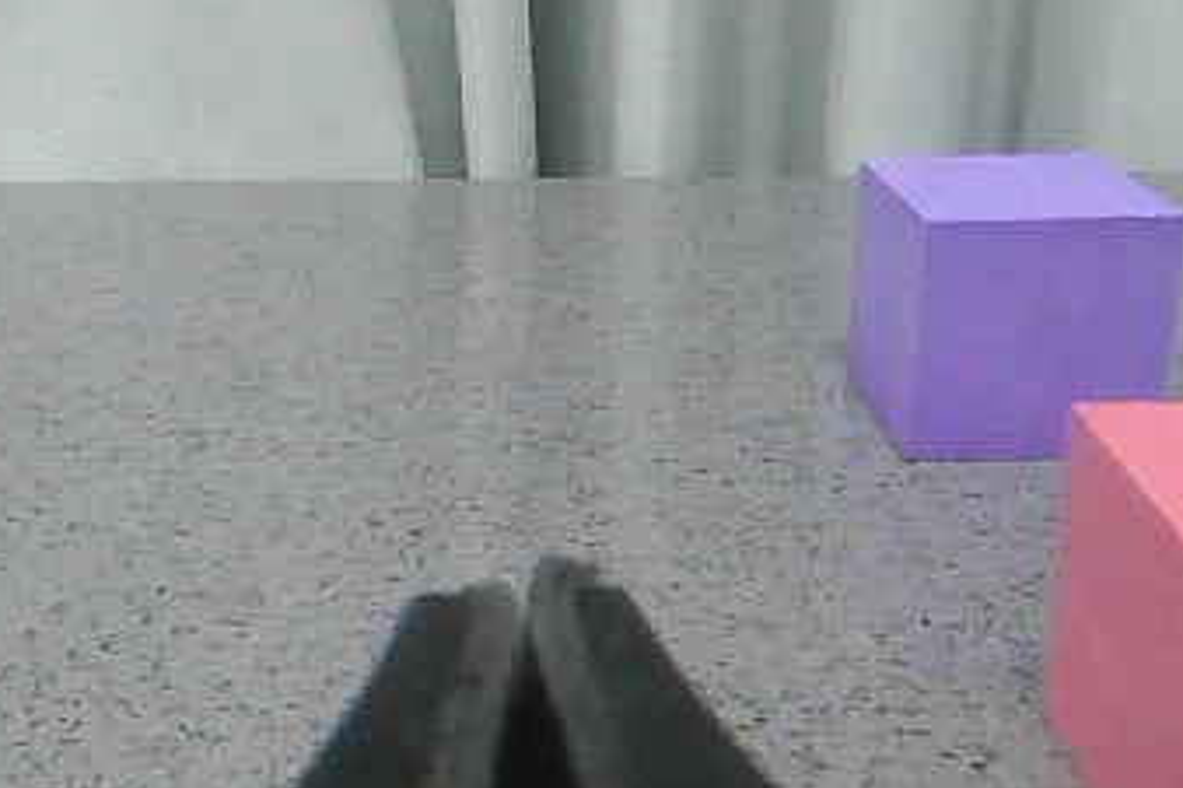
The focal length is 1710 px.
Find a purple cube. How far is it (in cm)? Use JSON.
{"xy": [1013, 274], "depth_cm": 39.3}
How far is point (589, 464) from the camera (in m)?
0.408
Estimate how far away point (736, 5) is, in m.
0.678
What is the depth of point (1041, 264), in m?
0.393
